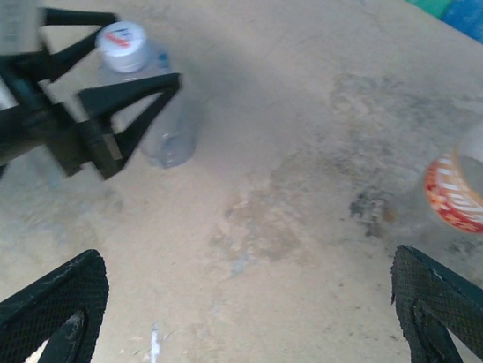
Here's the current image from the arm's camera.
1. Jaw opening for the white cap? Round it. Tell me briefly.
Around 0.03 m, I'd say.
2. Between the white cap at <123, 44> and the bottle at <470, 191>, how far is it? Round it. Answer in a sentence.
It comes to 0.24 m.
